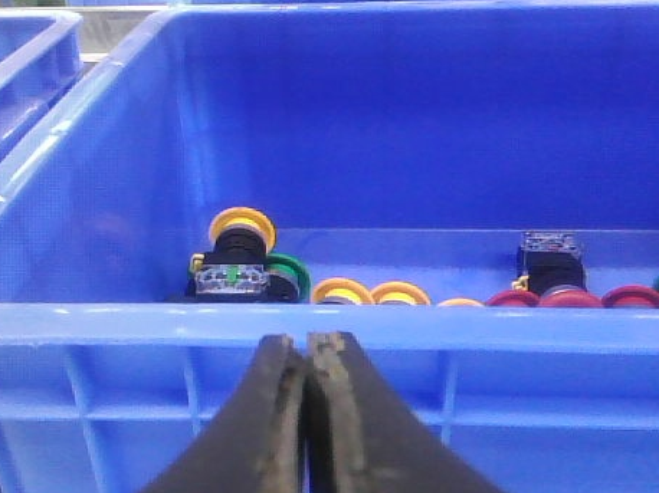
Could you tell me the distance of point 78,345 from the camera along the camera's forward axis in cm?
17.4

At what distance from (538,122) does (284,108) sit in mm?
167

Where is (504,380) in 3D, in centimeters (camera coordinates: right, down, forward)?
(4.4, 3.4, 18.2)

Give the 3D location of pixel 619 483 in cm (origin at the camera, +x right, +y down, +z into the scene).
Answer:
(8.0, 6.6, 20.3)

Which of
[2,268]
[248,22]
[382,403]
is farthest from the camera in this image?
[248,22]

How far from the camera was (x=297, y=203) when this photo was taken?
0.499 m

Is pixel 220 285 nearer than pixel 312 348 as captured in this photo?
No

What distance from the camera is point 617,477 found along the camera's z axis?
202 millimetres

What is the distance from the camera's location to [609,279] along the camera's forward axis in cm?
46.0

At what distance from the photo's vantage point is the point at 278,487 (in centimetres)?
7.4

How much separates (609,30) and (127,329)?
1.227 feet

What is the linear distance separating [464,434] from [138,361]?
0.088 metres

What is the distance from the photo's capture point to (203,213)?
19.26 inches

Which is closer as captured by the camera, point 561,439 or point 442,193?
point 561,439

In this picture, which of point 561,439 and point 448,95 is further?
point 448,95

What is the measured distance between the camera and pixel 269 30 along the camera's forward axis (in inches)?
17.10

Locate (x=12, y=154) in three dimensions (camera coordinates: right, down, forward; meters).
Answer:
(-0.115, -0.033, 0.253)

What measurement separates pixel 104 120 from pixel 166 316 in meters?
0.170

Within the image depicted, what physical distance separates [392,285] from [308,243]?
0.369ft

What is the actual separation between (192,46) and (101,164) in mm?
155

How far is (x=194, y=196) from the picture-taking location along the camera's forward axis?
0.477m

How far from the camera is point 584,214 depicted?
50.0 centimetres

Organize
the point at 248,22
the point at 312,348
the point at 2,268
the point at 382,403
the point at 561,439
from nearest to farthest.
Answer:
the point at 382,403 → the point at 312,348 → the point at 561,439 → the point at 2,268 → the point at 248,22
